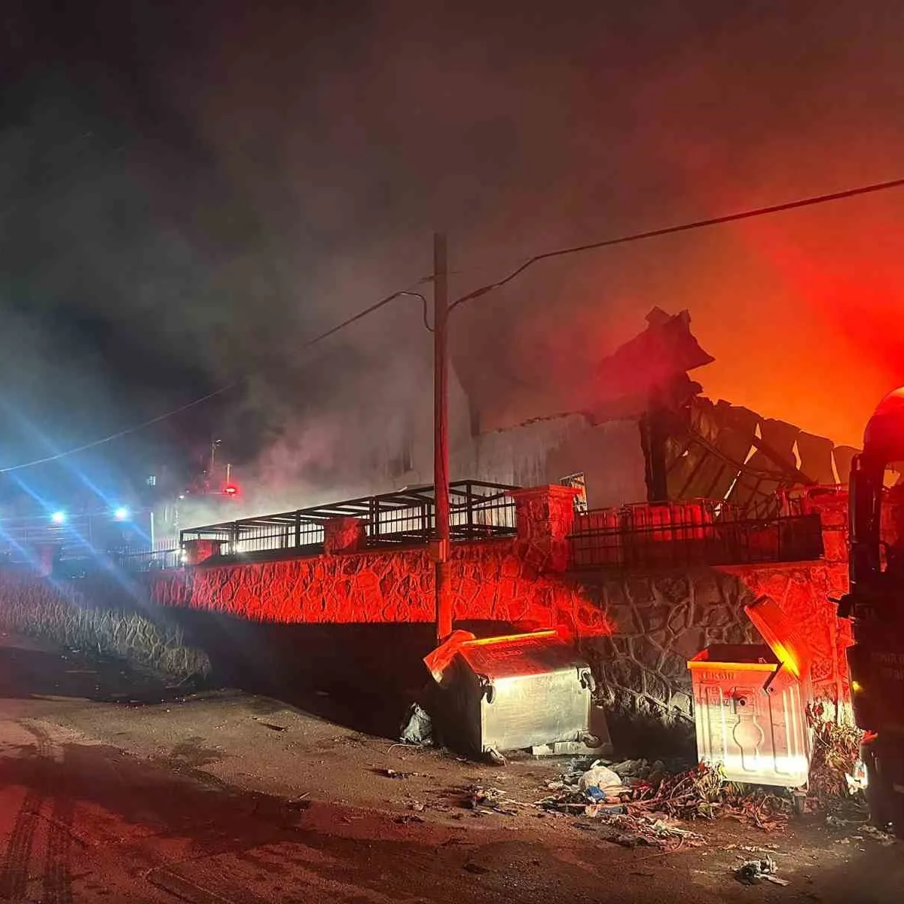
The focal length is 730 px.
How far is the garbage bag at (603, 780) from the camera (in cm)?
647.7
